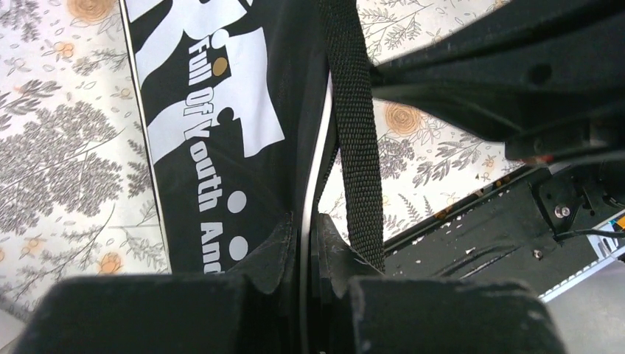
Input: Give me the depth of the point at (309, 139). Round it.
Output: 13 centimeters
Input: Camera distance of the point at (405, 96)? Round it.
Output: 16 centimeters
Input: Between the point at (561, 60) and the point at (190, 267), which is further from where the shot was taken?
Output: the point at (190, 267)
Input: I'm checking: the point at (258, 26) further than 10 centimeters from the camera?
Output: yes
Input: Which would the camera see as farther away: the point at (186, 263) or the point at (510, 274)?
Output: the point at (510, 274)
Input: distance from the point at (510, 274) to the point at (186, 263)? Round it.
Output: 33 centimeters
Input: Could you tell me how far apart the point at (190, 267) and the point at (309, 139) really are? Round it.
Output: 11 centimeters
